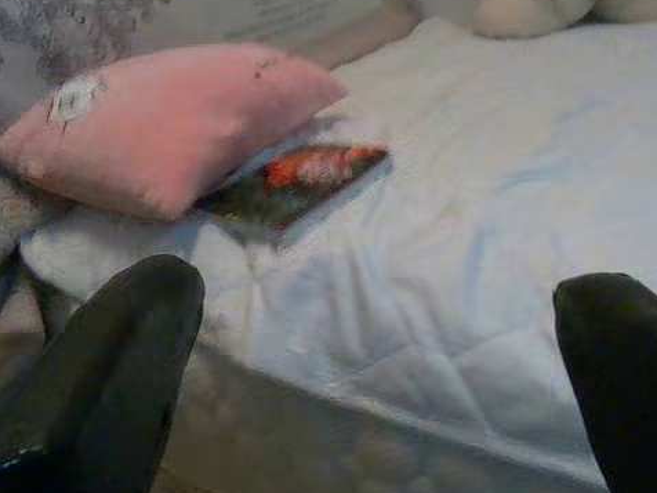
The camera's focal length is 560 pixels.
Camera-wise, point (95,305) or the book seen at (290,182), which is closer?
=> point (95,305)
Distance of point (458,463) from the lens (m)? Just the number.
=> 0.396
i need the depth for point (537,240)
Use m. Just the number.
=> 0.463
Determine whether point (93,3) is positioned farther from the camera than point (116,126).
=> Yes
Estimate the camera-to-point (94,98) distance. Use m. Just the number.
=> 0.646
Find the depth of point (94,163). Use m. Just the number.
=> 0.599
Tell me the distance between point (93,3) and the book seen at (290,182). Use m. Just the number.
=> 0.414
